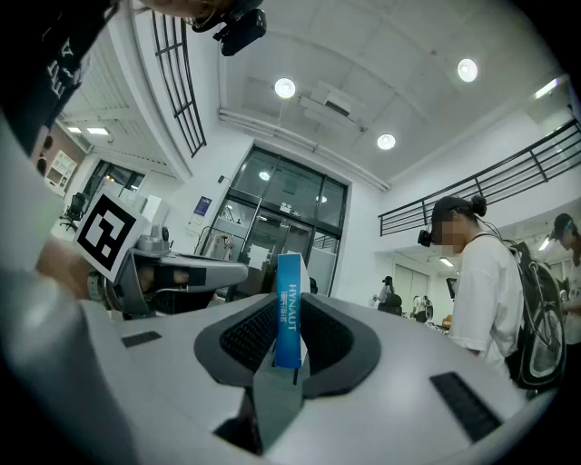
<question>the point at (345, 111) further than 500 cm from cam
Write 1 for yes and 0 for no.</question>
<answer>0</answer>
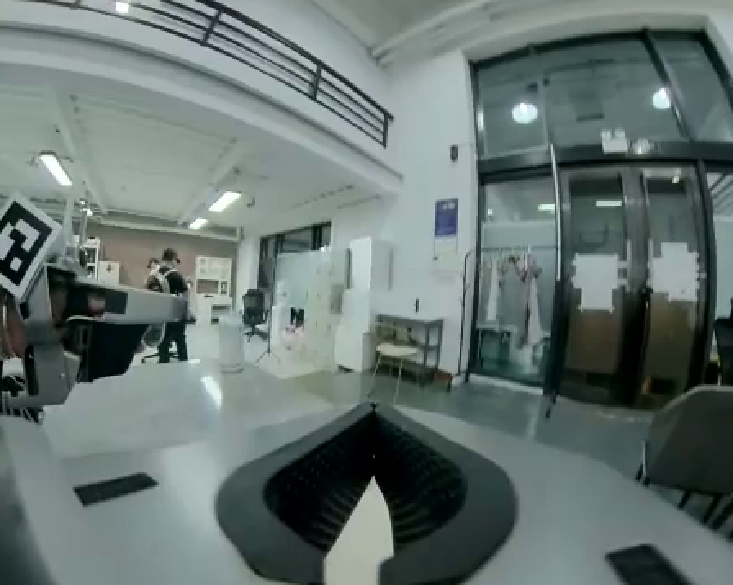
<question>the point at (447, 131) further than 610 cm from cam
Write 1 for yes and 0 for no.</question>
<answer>0</answer>
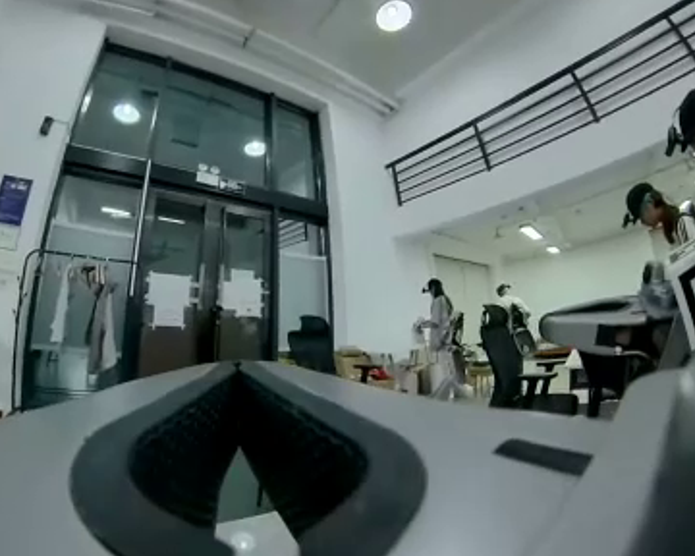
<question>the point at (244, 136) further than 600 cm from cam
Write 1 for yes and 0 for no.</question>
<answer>0</answer>
